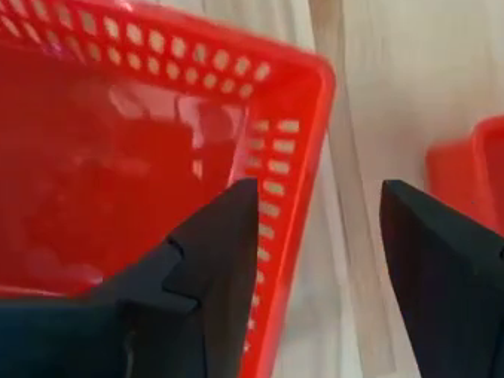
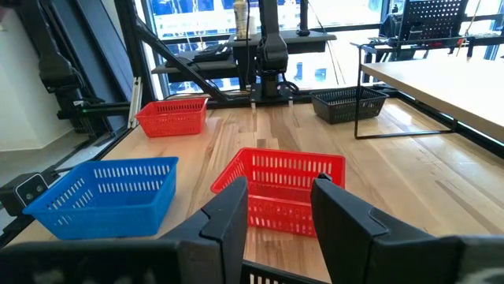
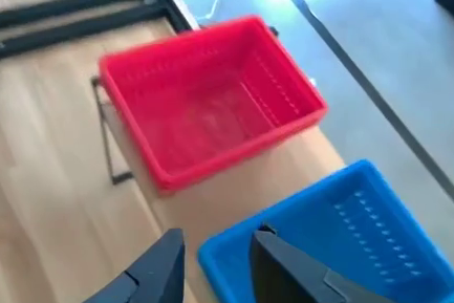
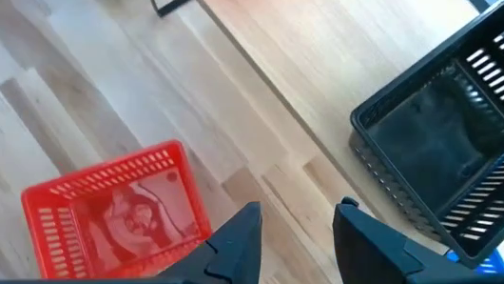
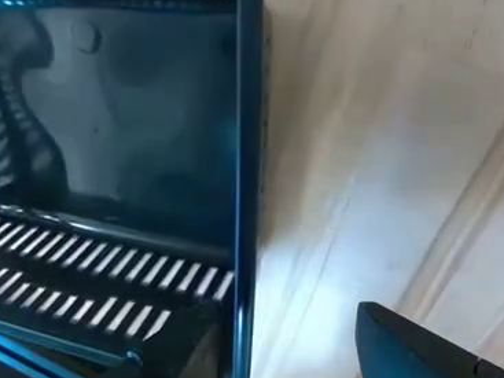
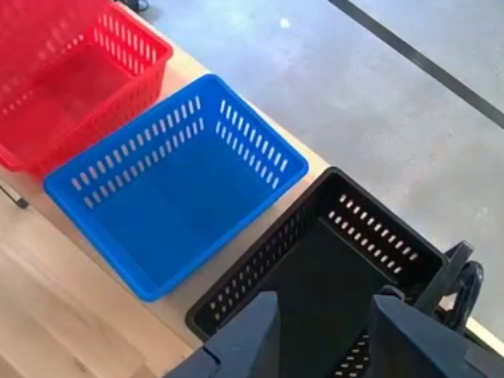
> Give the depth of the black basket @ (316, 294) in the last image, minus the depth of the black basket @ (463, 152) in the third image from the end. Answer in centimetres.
9.7 centimetres
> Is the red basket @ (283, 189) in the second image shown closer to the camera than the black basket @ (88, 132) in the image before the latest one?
nope
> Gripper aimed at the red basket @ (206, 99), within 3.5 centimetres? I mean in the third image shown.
yep
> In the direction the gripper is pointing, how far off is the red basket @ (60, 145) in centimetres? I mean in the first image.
6.6 centimetres
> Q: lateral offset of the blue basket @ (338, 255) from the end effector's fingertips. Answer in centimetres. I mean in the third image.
right: 12.1 centimetres
